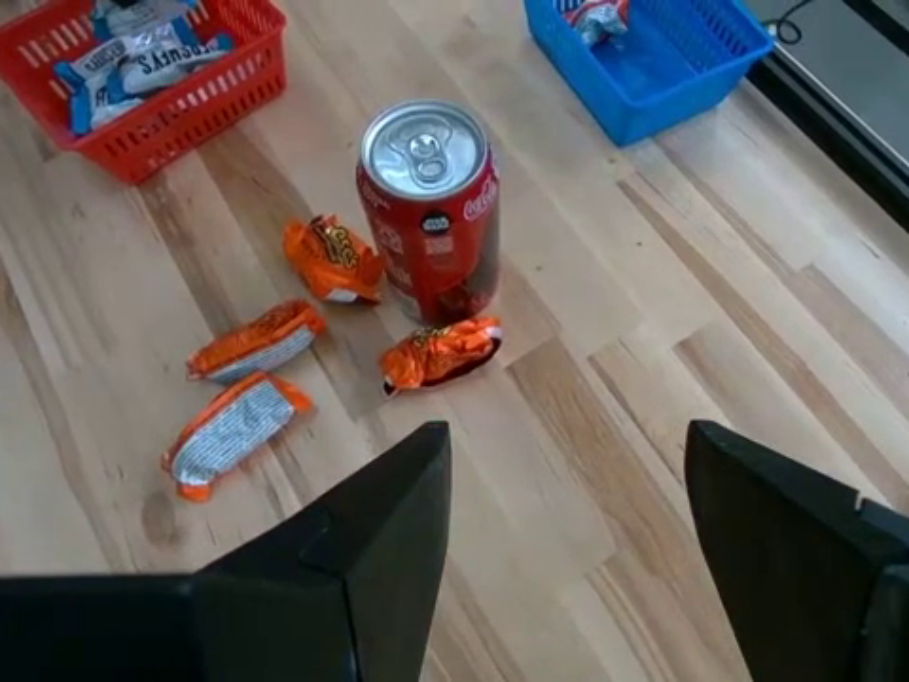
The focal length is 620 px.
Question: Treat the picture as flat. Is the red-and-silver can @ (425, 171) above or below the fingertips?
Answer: above

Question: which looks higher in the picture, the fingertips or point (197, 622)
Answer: the fingertips

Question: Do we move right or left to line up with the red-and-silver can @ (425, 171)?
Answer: left

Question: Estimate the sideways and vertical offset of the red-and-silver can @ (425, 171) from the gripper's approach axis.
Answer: left by 2.0 inches / up by 1.2 inches

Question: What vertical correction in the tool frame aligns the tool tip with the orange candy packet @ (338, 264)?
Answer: down by 1.0 inches

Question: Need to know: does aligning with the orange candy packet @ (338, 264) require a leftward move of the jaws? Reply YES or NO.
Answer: YES

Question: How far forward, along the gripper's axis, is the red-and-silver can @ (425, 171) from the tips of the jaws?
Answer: about 6.9 inches

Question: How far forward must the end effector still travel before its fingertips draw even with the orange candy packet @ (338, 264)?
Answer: about 9.8 inches

